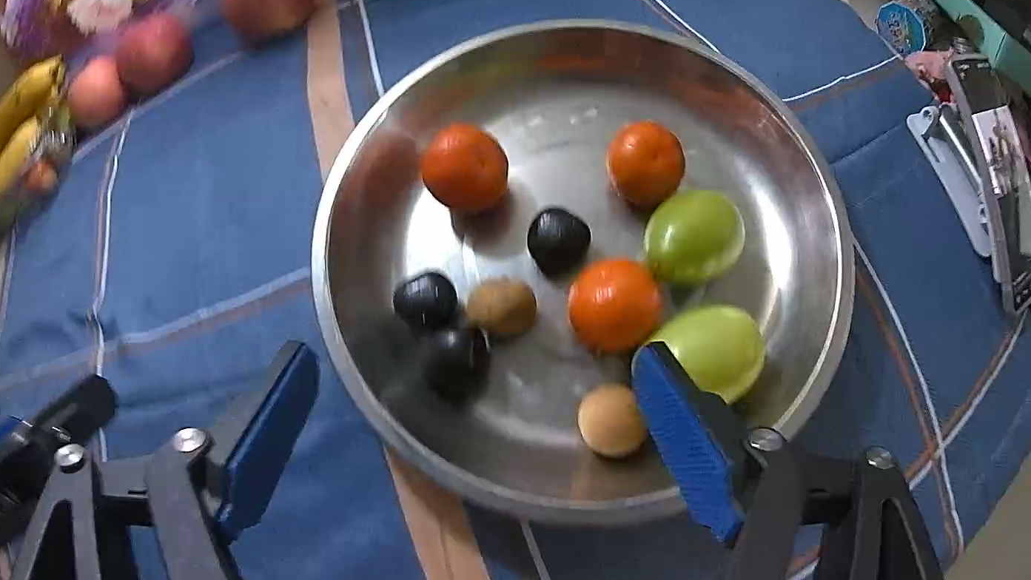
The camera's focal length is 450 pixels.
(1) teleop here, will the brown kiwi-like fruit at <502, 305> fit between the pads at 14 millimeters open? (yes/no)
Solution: no
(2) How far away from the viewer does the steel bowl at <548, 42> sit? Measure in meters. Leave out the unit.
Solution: 0.228
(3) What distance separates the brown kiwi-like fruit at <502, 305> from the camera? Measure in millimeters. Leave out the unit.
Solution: 176
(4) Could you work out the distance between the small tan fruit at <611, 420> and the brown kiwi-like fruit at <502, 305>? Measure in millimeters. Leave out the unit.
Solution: 61
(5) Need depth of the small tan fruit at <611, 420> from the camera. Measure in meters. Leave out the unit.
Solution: 0.146
